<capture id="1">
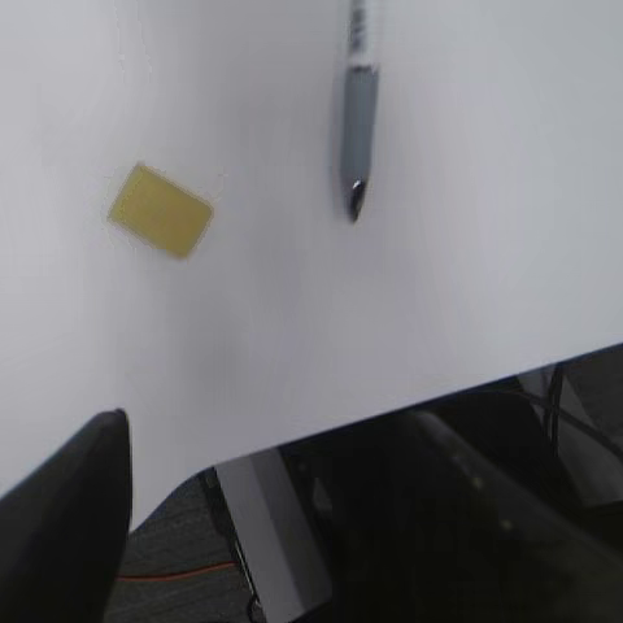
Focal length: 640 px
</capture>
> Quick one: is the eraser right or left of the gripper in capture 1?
left
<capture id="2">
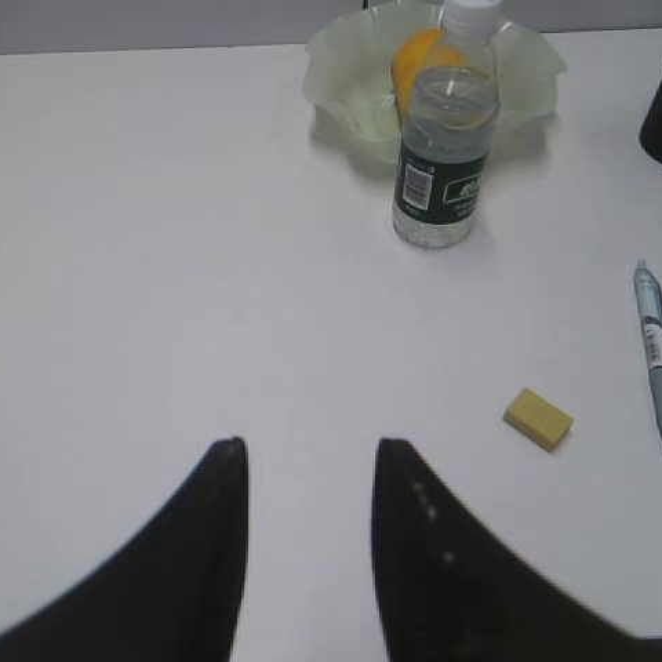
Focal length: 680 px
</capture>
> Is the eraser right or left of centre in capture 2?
right
